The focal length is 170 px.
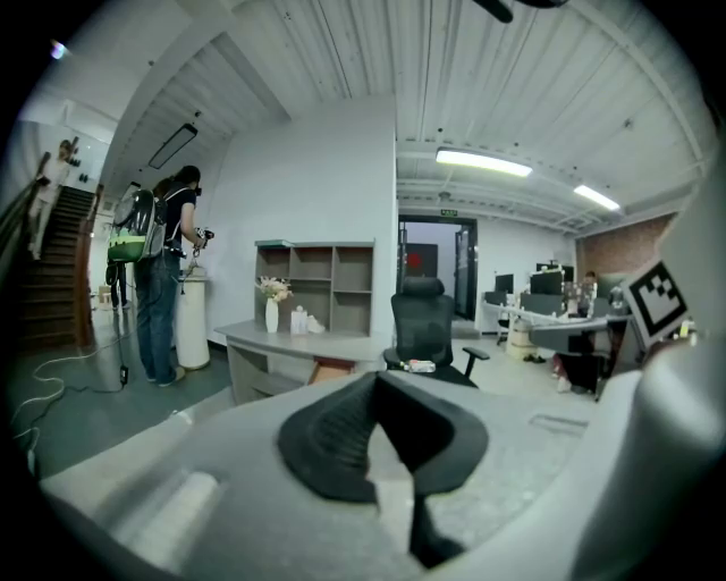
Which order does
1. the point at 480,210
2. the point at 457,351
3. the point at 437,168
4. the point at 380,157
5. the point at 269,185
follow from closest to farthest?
the point at 380,157 < the point at 269,185 < the point at 437,168 < the point at 457,351 < the point at 480,210

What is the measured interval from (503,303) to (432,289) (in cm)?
207.1

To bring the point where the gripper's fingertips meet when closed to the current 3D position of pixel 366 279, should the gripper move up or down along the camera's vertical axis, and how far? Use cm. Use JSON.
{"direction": "up", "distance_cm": 11.1}

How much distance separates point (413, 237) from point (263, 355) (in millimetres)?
3611

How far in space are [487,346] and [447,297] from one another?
2138 mm

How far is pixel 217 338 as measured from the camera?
1.354 metres

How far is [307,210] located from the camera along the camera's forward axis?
45.84 inches

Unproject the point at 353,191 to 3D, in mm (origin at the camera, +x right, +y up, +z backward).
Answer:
(-114, 690, -1114)

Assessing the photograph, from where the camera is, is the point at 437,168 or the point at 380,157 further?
the point at 437,168

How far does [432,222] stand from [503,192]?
1.554 m

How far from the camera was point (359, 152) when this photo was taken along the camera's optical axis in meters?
1.101

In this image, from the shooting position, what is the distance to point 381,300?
3.617ft

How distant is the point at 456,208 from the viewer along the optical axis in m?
3.038

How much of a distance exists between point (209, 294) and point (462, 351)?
11.023ft

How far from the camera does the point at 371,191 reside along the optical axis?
1.097 m

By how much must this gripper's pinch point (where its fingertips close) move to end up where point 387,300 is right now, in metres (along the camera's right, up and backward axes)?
(0.108, -0.022, -0.988)

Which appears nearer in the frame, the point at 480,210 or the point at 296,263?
the point at 296,263

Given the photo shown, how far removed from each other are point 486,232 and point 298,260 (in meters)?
3.787

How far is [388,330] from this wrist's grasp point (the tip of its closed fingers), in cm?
102.8

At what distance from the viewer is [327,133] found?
3.712 feet

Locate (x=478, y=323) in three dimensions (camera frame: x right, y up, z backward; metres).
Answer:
(2.270, -0.743, -3.196)

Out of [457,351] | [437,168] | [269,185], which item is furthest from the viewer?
[457,351]

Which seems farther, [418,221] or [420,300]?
[418,221]

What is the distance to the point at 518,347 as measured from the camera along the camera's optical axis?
1954 millimetres

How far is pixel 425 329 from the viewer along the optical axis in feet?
4.130

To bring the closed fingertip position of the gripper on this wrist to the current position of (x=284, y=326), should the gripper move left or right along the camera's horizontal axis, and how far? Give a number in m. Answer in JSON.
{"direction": "left", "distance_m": 0.595}

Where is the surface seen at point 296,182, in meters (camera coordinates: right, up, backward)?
(-0.581, 0.851, -1.178)
